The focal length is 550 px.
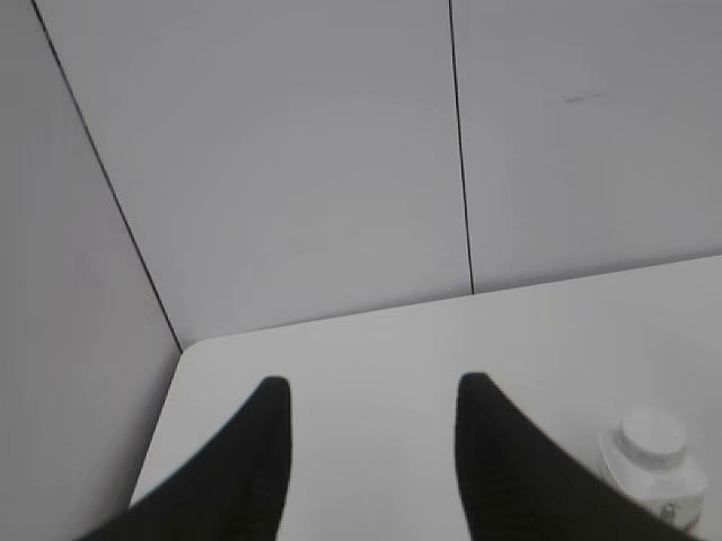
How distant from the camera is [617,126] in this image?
616 millimetres

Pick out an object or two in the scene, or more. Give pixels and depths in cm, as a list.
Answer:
- cap (653, 433): 35.9 cm

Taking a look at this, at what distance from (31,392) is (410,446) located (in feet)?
1.09

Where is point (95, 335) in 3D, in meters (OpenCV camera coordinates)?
(-0.265, 0.083, 0.557)

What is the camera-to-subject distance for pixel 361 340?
67.3 cm

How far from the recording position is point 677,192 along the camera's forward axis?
0.66 meters

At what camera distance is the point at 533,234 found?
676 millimetres

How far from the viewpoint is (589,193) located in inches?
25.70

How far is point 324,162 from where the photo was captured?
2.047 feet

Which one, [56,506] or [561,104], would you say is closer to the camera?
[56,506]

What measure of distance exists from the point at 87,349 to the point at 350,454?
273mm

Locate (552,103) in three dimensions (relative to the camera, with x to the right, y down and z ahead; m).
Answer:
(0.206, -0.160, 0.601)

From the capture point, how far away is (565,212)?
66.4 centimetres

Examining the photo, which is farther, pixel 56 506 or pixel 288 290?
pixel 288 290

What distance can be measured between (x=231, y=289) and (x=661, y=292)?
0.51 metres

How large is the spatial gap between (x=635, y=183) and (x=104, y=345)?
24.06 inches

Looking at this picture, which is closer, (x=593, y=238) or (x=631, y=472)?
(x=631, y=472)

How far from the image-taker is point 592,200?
65.7 centimetres
